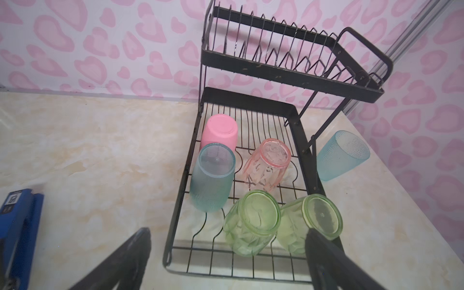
[request] Sideways adjustment for the frosted blue tumbler at <339, 147>?
1) 0.25 m left
2) 0.25 m right
[reply] 2
[request] how far to the pink tumbler at <221, 128> from the fingertips
1) 0.86 m
2) 0.43 m
3) 1.70 m
4) 0.22 m
[reply] 4
[request] if the hand moves 0.5 m straight ahead, does it still fall short of the frosted blue tumbler at <339, 147>
1) Yes
2) No
[reply] 2
